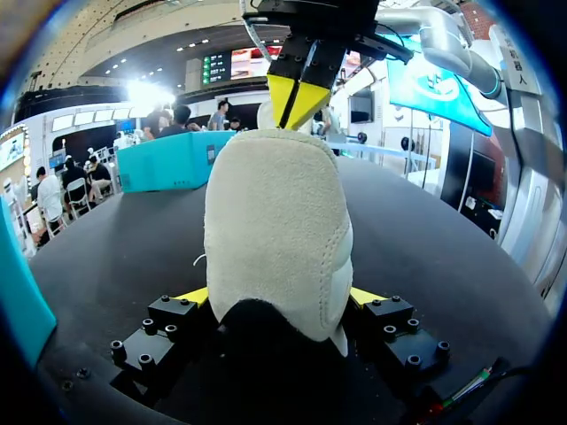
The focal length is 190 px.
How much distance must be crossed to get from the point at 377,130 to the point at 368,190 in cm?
501.9

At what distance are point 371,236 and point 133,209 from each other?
45.0cm

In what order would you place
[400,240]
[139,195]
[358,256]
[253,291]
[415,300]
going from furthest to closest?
[139,195] → [400,240] → [358,256] → [415,300] → [253,291]

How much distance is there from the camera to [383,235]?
23.0 centimetres

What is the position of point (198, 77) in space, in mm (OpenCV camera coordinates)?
(-2857, -4813, 4662)

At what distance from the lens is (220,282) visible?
6.4 cm

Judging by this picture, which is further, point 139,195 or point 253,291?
point 139,195

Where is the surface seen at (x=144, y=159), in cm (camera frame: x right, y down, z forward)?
(-36.7, -15.3, 38.7)

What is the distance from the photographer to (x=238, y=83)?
4.868 metres

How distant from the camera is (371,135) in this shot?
4514 mm

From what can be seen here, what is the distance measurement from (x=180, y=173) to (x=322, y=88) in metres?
0.414

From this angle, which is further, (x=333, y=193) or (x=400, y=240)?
(x=400, y=240)

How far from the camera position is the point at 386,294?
0.137m

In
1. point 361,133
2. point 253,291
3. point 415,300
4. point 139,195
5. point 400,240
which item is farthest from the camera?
point 361,133

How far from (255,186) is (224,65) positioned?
699.1 cm

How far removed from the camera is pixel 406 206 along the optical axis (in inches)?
12.88

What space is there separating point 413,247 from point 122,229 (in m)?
0.444

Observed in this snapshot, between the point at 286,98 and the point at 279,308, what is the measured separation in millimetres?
114

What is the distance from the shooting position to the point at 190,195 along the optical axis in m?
0.379

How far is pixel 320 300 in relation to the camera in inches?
2.33

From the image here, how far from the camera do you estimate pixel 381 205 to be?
32.7cm

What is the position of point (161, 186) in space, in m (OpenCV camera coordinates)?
(-0.319, -0.081, 0.420)

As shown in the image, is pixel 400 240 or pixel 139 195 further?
pixel 139 195
